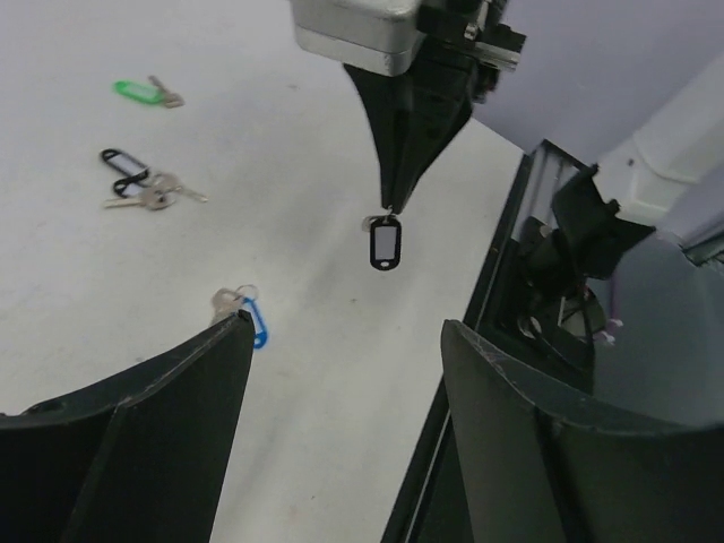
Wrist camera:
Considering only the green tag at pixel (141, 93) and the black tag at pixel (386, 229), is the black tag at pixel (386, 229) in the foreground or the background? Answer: the foreground
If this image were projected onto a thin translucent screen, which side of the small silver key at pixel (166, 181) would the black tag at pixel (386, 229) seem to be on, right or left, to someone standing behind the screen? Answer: left
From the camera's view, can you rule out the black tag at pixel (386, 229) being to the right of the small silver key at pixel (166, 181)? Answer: no
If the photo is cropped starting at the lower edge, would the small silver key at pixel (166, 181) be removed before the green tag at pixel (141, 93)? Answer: yes
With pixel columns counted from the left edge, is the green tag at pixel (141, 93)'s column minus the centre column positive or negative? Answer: negative
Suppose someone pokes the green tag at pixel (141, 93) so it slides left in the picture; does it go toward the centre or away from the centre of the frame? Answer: away from the centre
